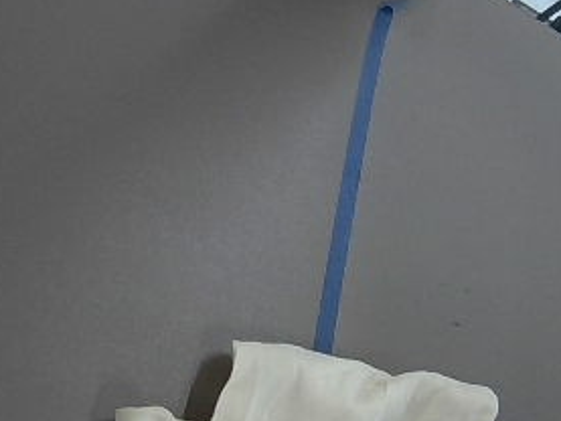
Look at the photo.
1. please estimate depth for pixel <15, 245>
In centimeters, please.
35.8cm.
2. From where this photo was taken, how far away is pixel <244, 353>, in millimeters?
382mm.
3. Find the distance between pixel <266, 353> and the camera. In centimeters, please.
38.6cm.
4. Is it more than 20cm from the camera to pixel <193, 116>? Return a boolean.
True
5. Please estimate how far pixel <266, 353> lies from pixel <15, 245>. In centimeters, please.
11.0cm.
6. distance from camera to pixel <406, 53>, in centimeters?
51.2cm.
